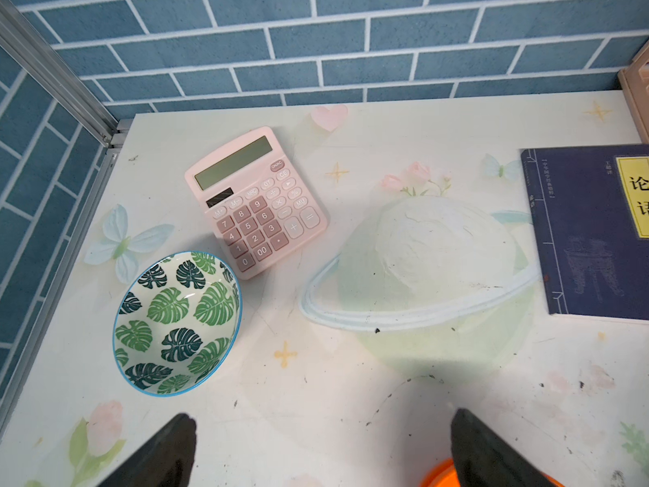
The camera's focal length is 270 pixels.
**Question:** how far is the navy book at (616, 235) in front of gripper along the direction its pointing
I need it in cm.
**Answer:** Still 19.3 centimeters.

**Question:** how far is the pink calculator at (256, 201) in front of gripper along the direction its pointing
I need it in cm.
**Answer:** Still 25.1 centimeters.

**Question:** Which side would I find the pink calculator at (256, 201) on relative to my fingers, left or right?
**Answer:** My answer: left.

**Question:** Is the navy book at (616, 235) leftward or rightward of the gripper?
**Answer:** Confirmed: right.

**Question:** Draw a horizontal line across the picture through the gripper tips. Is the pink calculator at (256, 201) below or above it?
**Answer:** In the picture, the pink calculator at (256, 201) is above the gripper tips.

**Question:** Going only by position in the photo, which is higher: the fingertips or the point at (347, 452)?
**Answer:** In the photo, the fingertips appear higher than the point at (347, 452).

